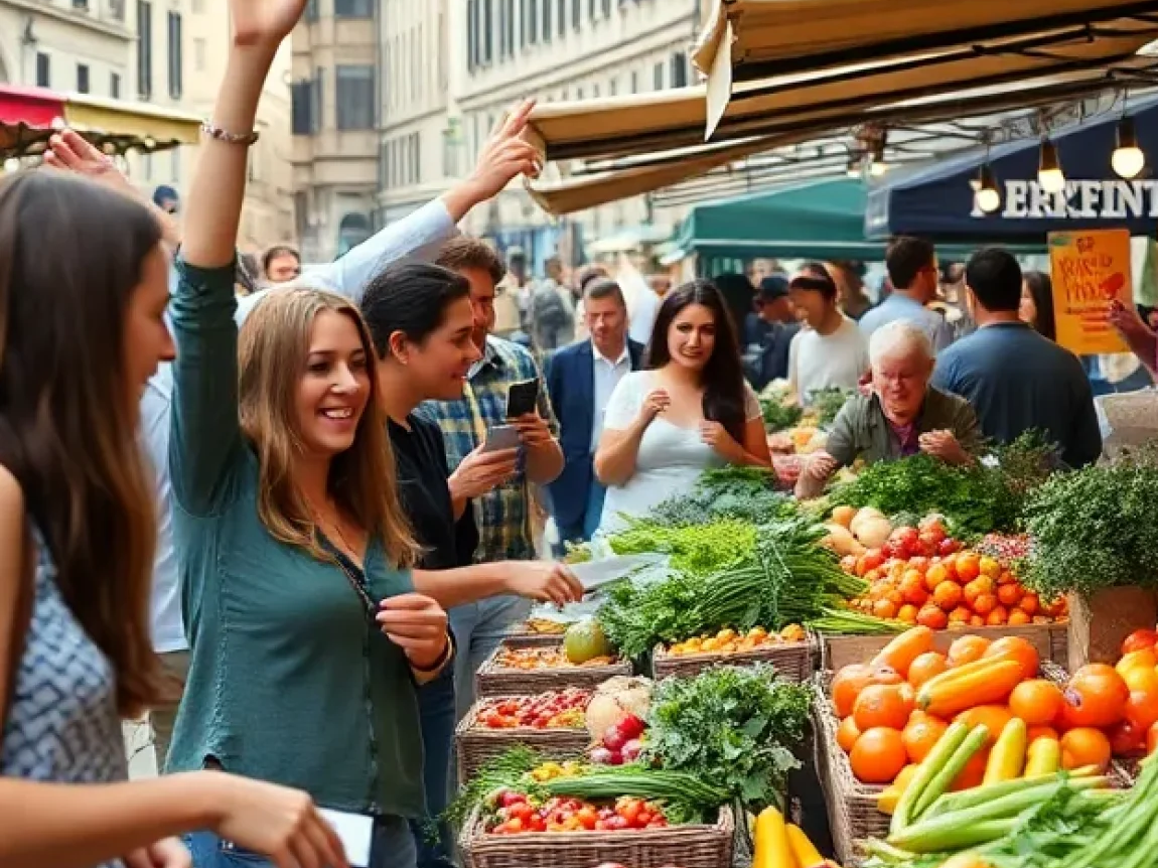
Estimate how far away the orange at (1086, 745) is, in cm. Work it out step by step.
Edge pixels: (1060, 748), (1111, 748)
Real span ≈ 10.9 cm
Apparent span = 1111 - 1060 = 51 px
Focal length ≈ 2270 px
Distance from the camera = focal length * real span / apparent span = 2270 * 10.9 / 51 = 485.2 cm
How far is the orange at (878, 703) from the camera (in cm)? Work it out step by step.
Edge pixels: (852, 706), (913, 706)
Real span ≈ 13.9 cm
Apparent span = 913 - 852 = 61 px
Distance from the camera = focal length * real span / apparent span = 2270 * 13.9 / 61 = 517.3 cm
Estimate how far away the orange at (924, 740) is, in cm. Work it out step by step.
Edge pixels: (934, 716), (906, 761)
Real span ≈ 11.6 cm
Apparent span = sqrt((934 - 906)^2 + (761 - 716)^2) = 53 px
Distance from the camera = focal length * real span / apparent span = 2270 * 11.6 / 53 = 496.8 cm
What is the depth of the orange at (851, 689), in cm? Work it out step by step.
Edge pixels: (867, 664), (833, 713)
Real span ≈ 15.0 cm
Apparent span = sqrt((867 - 833)^2 + (713 - 664)^2) = 60 px
Distance from the camera = focal length * real span / apparent span = 2270 * 15.0 / 60 = 567.5 cm
